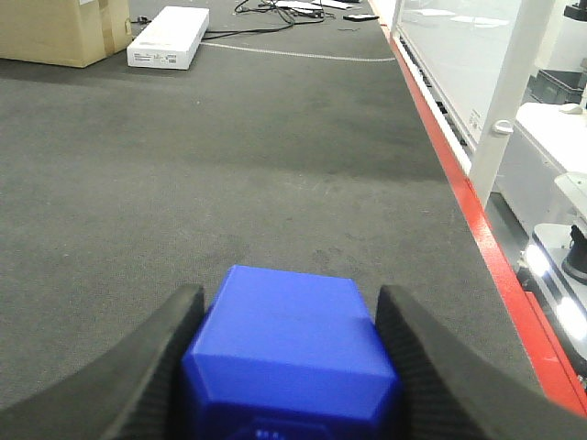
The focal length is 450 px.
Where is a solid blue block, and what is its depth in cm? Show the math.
Position in the image: (286, 361)
Edge pixels: (186, 352), (384, 352)
Apparent size = 384 - 186 = 198 px
Physical size ≈ 4.2 cm
Distance = focal length · physical size / apparent size = 450 · 4.2 / 198 = 9.5 cm
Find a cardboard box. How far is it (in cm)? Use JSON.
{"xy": [64, 32], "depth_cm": 100.0}
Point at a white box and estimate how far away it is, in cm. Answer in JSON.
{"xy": [168, 43], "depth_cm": 110.4}
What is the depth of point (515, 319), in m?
0.451
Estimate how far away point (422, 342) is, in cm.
8.9
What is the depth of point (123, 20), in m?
1.180
